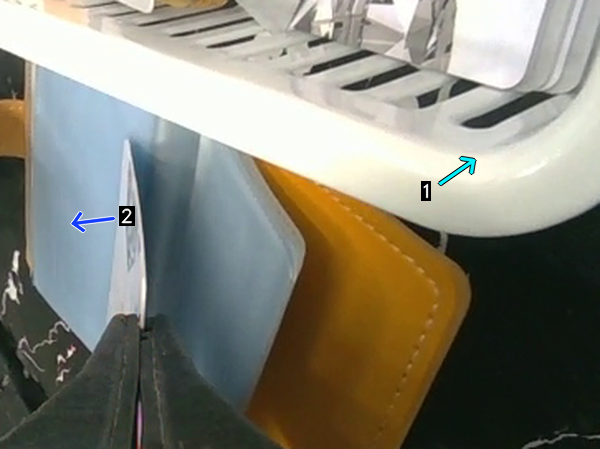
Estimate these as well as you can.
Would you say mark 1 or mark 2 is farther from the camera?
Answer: mark 2
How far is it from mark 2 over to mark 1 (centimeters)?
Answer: 14 cm
